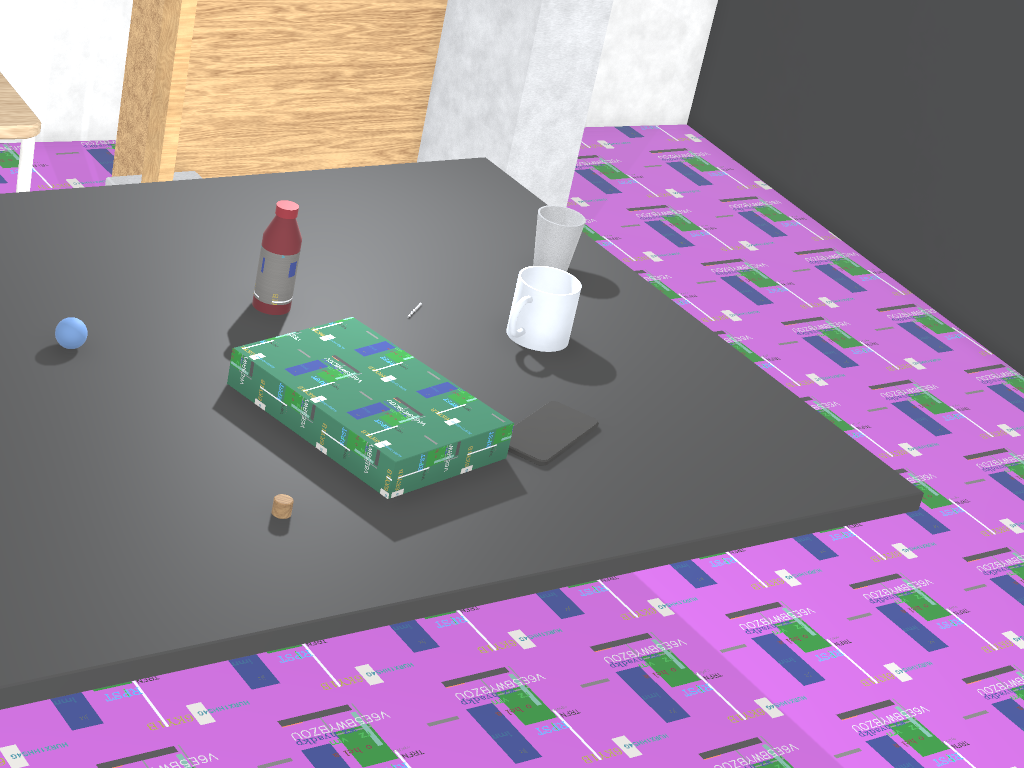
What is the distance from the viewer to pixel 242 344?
2.846m

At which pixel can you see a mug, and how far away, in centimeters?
(543, 308), 296.8 centimeters

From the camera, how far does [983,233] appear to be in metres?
5.561

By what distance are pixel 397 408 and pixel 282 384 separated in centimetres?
14.3

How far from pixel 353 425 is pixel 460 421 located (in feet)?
0.459

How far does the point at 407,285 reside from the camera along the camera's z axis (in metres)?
3.098

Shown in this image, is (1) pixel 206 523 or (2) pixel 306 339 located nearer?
(1) pixel 206 523

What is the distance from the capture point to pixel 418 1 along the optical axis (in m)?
5.239

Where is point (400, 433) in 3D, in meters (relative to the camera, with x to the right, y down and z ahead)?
(-0.133, 0.059, 2.617)

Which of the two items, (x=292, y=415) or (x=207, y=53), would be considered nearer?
(x=292, y=415)

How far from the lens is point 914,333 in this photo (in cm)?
558.2

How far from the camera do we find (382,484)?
258.0 centimetres

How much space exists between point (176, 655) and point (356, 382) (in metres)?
0.561

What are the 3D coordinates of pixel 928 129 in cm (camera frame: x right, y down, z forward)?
(108.5, -66.3, 570.2)

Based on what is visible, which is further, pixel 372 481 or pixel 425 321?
pixel 425 321

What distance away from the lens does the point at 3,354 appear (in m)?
2.701

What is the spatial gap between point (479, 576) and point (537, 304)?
59.6cm

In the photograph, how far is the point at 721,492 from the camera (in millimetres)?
2752

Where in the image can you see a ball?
[71,333]
